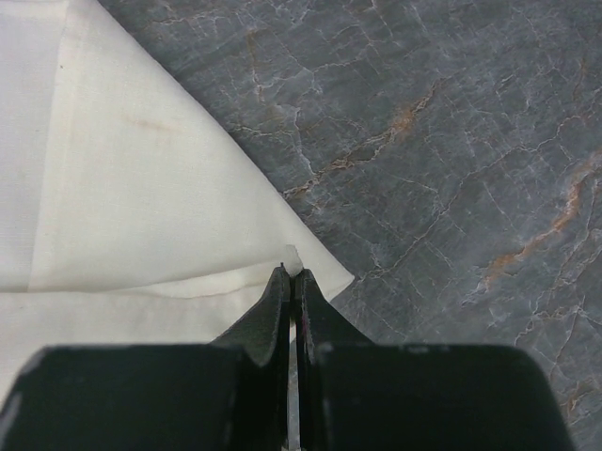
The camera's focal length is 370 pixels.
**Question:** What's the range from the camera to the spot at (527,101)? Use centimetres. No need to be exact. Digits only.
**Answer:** 22

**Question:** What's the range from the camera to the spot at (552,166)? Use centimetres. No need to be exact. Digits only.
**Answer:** 22

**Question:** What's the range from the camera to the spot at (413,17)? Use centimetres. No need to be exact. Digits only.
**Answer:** 22

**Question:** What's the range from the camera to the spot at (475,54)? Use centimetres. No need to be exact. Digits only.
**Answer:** 22

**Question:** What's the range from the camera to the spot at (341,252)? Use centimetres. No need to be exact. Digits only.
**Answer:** 20

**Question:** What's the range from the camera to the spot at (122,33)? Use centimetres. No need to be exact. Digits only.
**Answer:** 18

